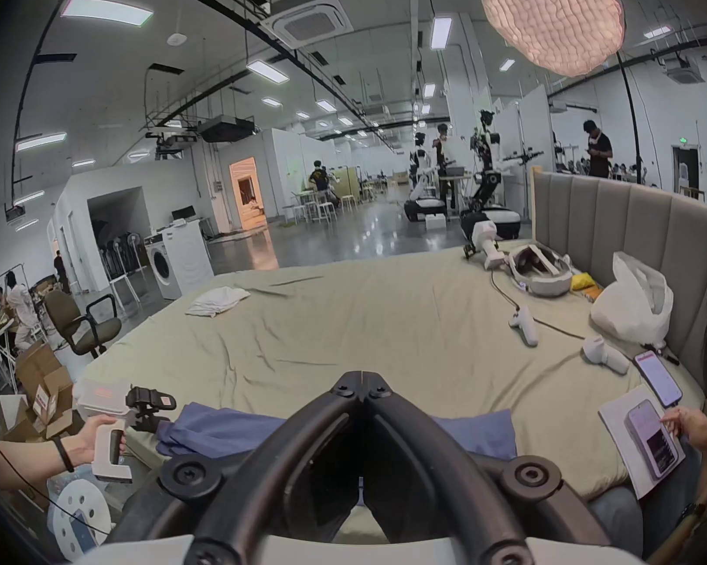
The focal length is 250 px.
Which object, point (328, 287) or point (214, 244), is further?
point (214, 244)

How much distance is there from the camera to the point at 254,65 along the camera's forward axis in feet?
9.927

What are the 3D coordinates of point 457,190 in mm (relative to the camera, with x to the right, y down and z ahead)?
(1853, -1620, 3944)

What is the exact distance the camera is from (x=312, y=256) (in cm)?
338.3

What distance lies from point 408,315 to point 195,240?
9.589ft

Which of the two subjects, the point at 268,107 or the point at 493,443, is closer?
the point at 493,443

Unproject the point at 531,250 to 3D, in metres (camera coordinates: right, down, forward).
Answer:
(0.660, -0.109, 0.756)

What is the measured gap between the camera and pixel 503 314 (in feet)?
2.029

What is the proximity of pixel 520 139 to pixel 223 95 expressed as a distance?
843.6 centimetres

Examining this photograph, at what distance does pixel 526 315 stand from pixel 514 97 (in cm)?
1056.2

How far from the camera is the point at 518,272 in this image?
795mm

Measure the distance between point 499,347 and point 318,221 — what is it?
6193mm

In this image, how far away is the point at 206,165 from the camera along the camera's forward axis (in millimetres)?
6665

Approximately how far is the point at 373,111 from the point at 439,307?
8859 millimetres

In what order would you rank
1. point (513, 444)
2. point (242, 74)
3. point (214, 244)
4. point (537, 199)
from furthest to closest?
point (214, 244) > point (242, 74) > point (537, 199) > point (513, 444)

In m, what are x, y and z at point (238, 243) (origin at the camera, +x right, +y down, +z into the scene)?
(-2.783, -0.899, 5.550)

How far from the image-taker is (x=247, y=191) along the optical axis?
7549 mm

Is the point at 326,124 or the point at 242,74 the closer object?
the point at 242,74

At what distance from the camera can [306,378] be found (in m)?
0.549

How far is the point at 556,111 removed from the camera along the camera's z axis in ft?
19.320

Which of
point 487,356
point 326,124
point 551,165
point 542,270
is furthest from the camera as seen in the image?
point 326,124

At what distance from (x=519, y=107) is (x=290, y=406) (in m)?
3.992

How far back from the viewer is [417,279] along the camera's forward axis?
94.7 cm
